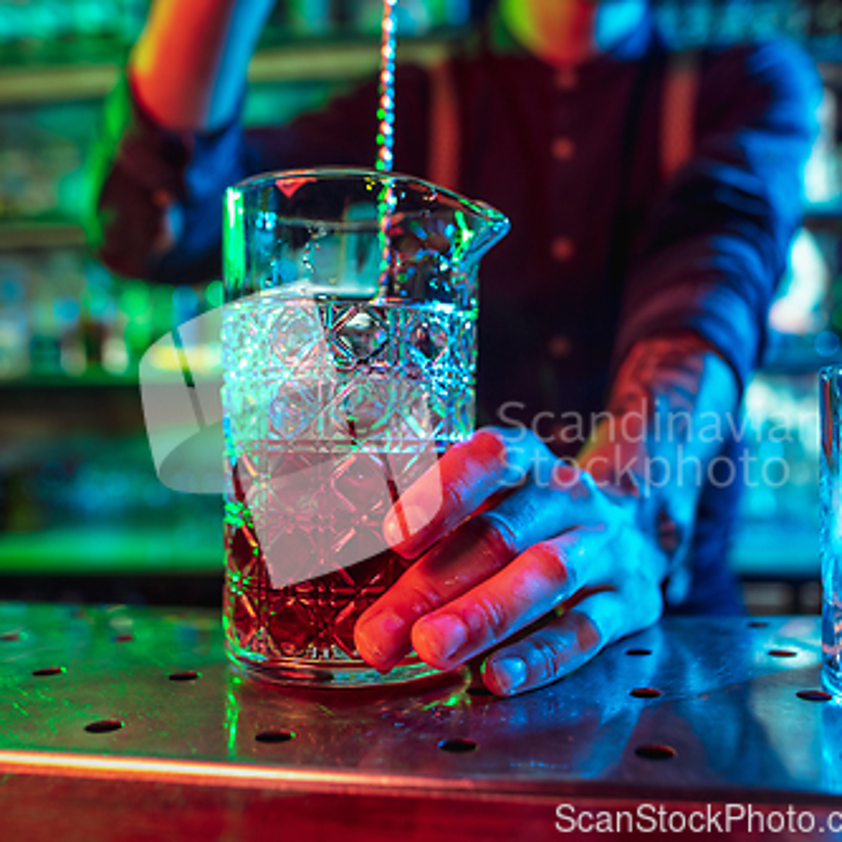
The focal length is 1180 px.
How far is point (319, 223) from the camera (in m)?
0.35
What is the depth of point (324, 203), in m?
0.35
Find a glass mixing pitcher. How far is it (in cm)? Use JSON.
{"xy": [335, 398], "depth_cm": 34.3}
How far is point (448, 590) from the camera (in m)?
0.34
